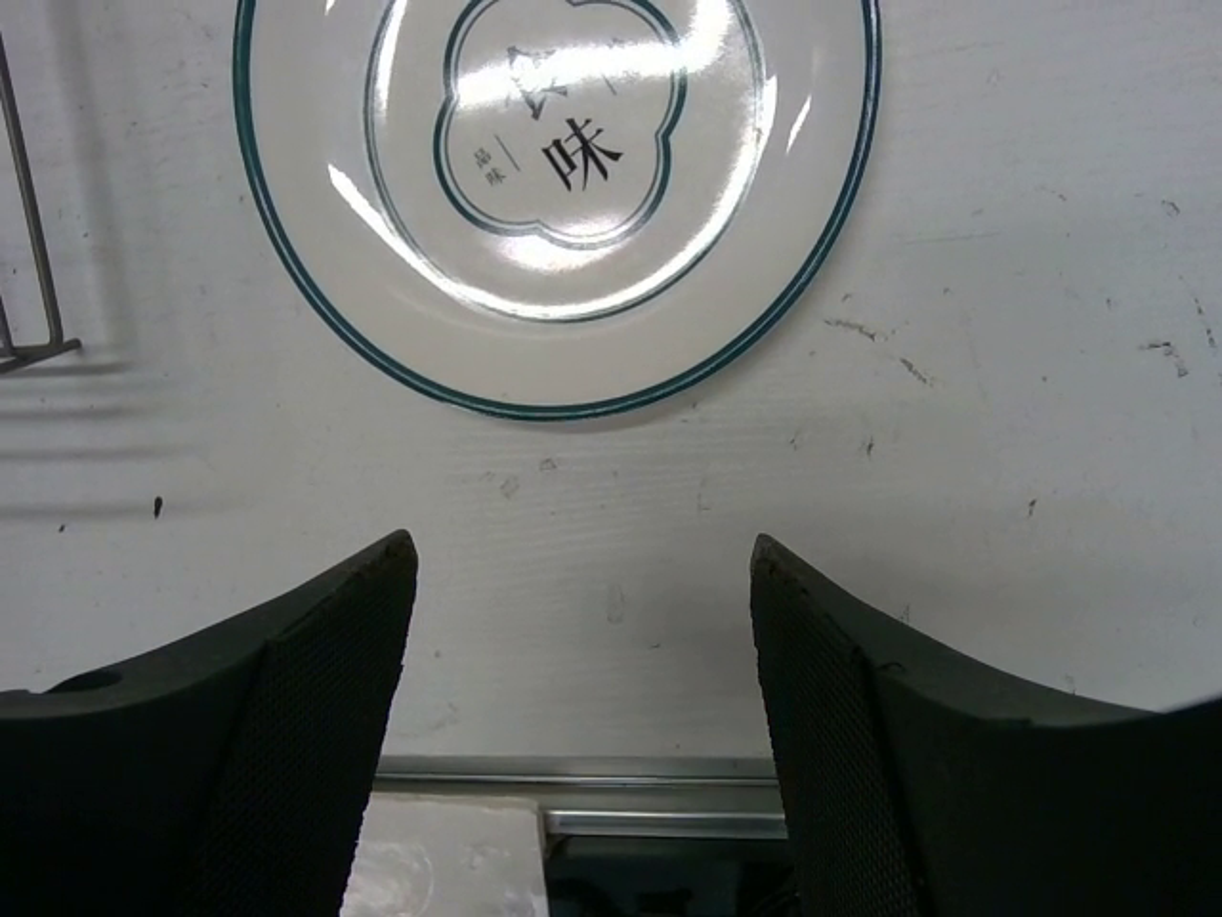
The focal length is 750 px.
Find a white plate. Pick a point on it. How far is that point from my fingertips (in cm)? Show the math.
Where the fingertips would meet: at (579, 553), depth ≈ 14.9 cm
White plate: at (548, 205), depth ≈ 21.9 cm
Forward = object depth - fingertip depth = 21.9 - 14.9 = 7.0 cm
Right of the fingertips ≈ -1.2 cm
Down from the fingertips ≈ -9.4 cm
Total distance = √(forward² + right² + down²) = √(7.0² + (-1.2)² + (-9.4)²) = 11.8 cm
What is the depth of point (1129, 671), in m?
0.23
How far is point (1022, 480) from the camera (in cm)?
21.9
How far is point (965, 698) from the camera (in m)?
0.07
